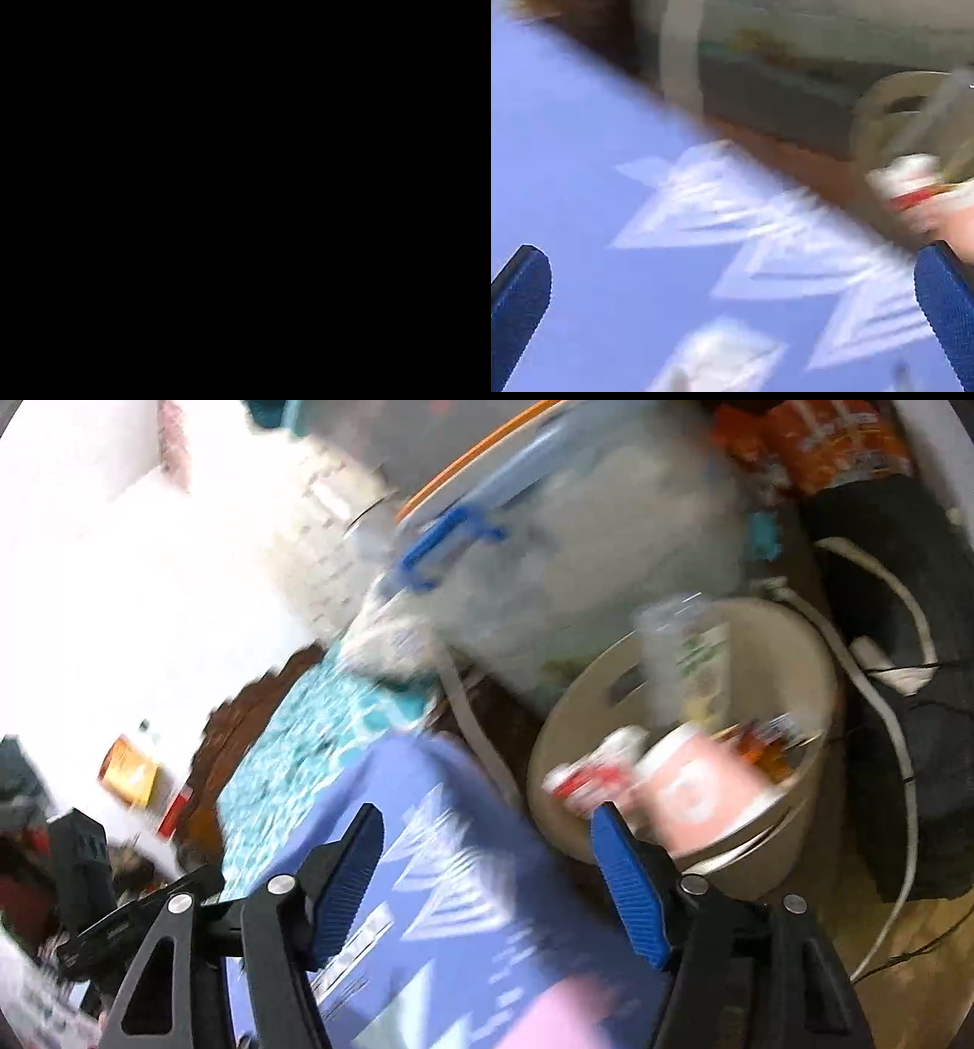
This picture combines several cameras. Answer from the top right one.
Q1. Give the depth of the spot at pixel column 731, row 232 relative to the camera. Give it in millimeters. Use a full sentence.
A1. From the lens, the spot at pixel column 731, row 232 is about 258 mm away.

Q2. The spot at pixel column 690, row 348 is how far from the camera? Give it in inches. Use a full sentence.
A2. The spot at pixel column 690, row 348 appears at a camera distance of 8.5 in.

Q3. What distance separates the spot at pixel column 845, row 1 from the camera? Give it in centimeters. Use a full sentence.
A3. The camera is separated from the spot at pixel column 845, row 1 by 41.9 cm.

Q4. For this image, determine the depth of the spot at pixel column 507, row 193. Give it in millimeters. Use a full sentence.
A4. Seen from the camera, the spot at pixel column 507, row 193 lies at a depth of 258 mm.

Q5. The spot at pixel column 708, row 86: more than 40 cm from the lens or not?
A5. Yes

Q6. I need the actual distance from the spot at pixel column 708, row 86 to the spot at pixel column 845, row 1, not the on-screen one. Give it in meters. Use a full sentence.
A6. The spot at pixel column 845, row 1 lies at a distance from the spot at pixel column 708, row 86 of about 0.222 m.

